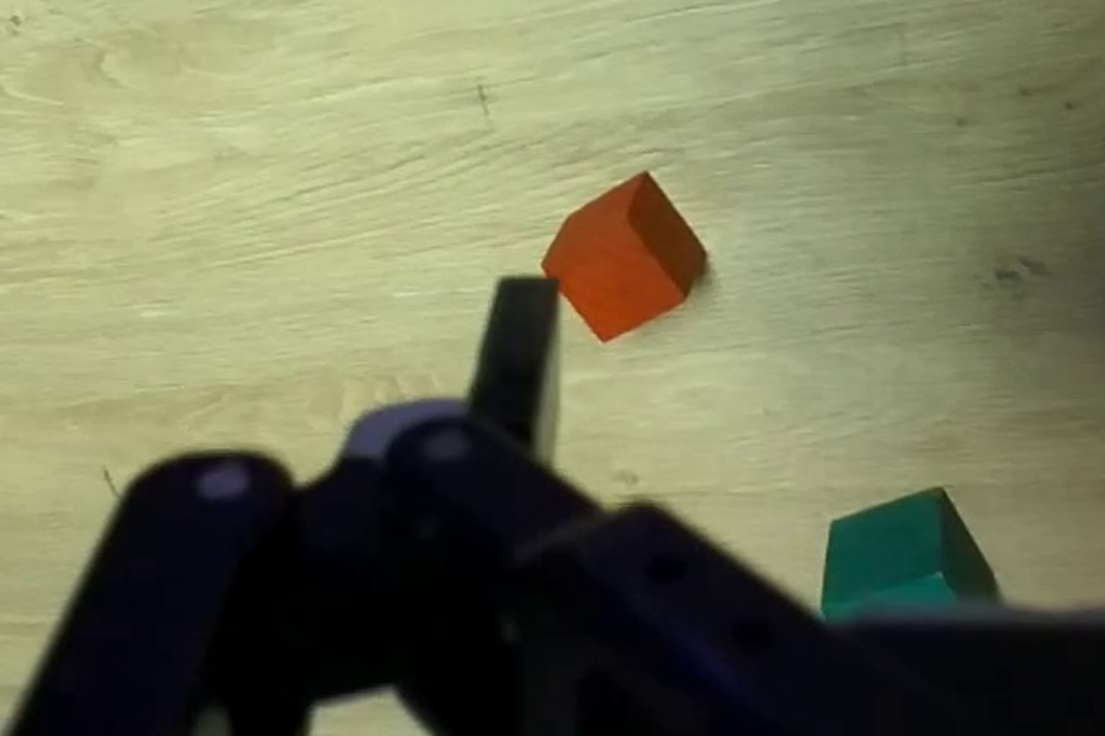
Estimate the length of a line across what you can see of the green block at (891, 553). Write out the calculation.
Actual size ≈ 6.0 cm
Endpoints: (825, 560), (978, 546)
Size in pixels = sqrt((978 - 825)^2 + (560 - 546)^2) = 154 px
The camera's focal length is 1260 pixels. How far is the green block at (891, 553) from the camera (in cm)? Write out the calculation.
Depth = focal length * actual size / size in pixels = 1260 * 6.0 / 154 = 49.1 cm
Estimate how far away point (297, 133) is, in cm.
48.9
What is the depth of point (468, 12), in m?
0.45
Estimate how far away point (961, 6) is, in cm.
41.8
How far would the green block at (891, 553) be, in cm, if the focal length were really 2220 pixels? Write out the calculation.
Depth = focal length * actual size / size in pixels = 2220 * 6.0 / 154 = 86.5 cm
